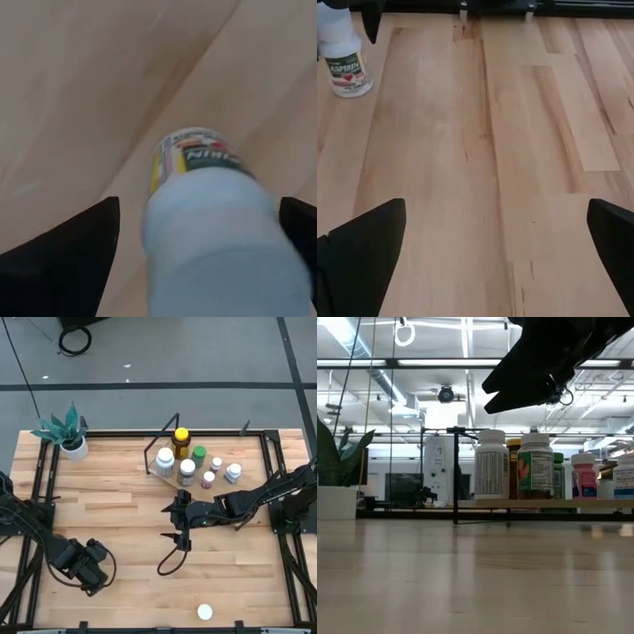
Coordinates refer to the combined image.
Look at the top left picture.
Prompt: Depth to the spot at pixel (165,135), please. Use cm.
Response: 15.3 centimeters.

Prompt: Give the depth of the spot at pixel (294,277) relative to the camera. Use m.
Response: 0.068 meters.

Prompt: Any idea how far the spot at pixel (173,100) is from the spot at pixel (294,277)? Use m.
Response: 0.101 meters.

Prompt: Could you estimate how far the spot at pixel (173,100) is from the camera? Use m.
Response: 0.146 meters.

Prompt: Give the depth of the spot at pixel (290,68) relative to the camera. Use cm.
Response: 13.9 centimeters.

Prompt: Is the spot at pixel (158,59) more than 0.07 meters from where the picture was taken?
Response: Yep.

